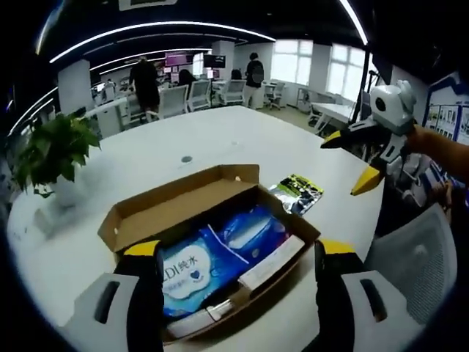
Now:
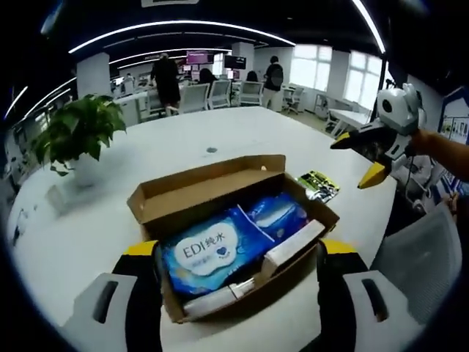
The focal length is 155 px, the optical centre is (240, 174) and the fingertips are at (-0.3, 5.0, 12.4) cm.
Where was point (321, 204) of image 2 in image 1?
[300, 218]
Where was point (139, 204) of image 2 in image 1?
[113, 228]
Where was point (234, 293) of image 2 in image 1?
[212, 316]
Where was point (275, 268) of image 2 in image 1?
[250, 291]
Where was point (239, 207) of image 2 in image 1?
[210, 228]
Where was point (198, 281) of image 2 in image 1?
[176, 304]
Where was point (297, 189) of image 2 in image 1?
[274, 202]
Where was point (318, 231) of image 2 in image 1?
[297, 249]
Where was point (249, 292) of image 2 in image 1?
[227, 316]
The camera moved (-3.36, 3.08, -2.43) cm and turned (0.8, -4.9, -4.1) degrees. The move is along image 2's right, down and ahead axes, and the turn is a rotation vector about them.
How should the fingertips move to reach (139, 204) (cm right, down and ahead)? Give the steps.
Match in image 1: (113, 228)
Lens distortion: too large to triangulate
Depth ≈ 24.0 cm
Right of the camera ≈ -18.6 cm
Down from the camera ≈ 5.5 cm
From the fingertips = (right, down, depth) - fingertips = (-18.6, 5.5, 24.0) - (-0.3, 5.0, 12.4) = (-18.3, 0.5, 11.6) cm
Between the fingers? no
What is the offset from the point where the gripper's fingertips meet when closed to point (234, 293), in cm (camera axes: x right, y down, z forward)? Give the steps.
Match in image 1: (212, 316)
Lens distortion: too large to triangulate
Depth ≈ 17.5 cm
Right of the camera ≈ -0.8 cm
Down from the camera ≈ 17.2 cm
From the fingertips = (right, down, depth) - fingertips = (-0.8, 17.2, 17.5) - (-0.3, 5.0, 12.4) = (-0.5, 12.2, 5.1) cm
Between the fingers? no
